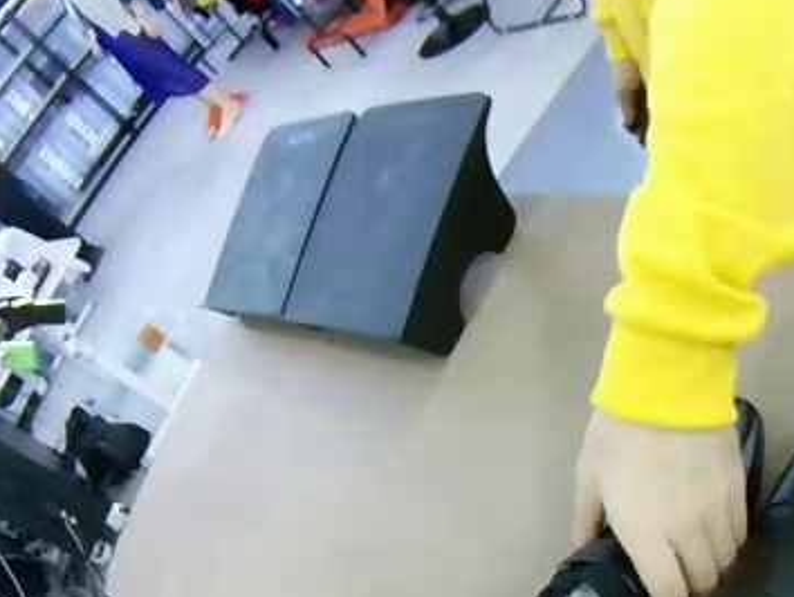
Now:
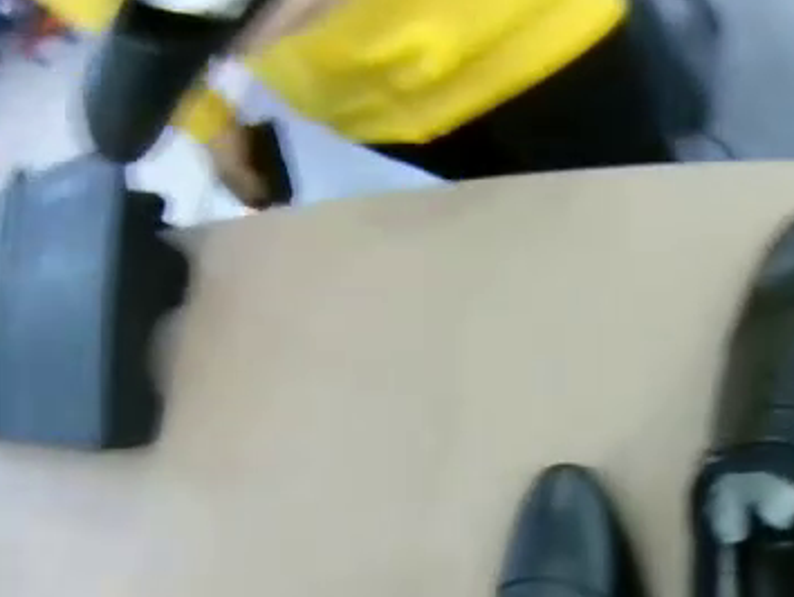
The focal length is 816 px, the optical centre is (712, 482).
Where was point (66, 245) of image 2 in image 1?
[409, 170]
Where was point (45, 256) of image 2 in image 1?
[383, 176]
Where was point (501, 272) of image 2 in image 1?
out of view
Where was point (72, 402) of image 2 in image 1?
[379, 299]
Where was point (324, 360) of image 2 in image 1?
hidden
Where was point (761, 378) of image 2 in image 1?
out of view
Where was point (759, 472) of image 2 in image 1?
out of view
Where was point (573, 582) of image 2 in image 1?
out of view
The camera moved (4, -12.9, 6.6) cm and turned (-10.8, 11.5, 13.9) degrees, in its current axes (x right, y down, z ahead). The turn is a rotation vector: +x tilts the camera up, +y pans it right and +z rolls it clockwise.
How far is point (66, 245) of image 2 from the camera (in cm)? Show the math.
In image 1: (409, 170)
Lens distortion: too large to triangulate
Depth ≈ 51.0 cm
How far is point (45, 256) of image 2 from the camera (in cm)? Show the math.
In image 1: (383, 176)
Lens distortion: too large to triangulate
Depth ≈ 52.1 cm
